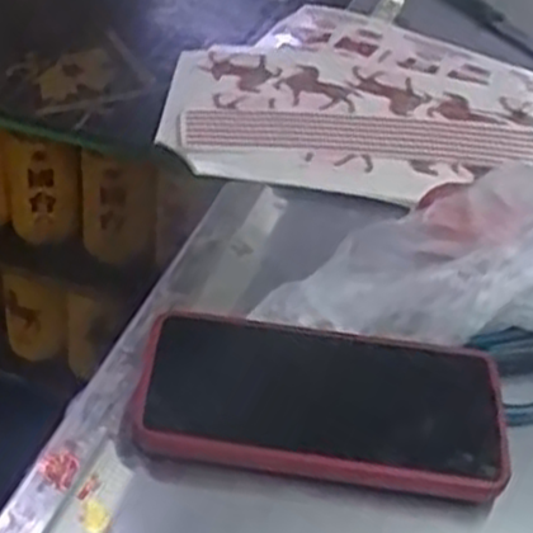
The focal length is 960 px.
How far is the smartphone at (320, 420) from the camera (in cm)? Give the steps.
Edge pixels: (137, 381), (507, 437)
Physical size across the view ≈ 17.6 cm
Apparent size = √((507 − 137)² + (437 − 381)²) = 374 px
Depth = focal length × physical size ÷ apparent size = 960 × 17.6 ÷ 374 = 45.2 cm
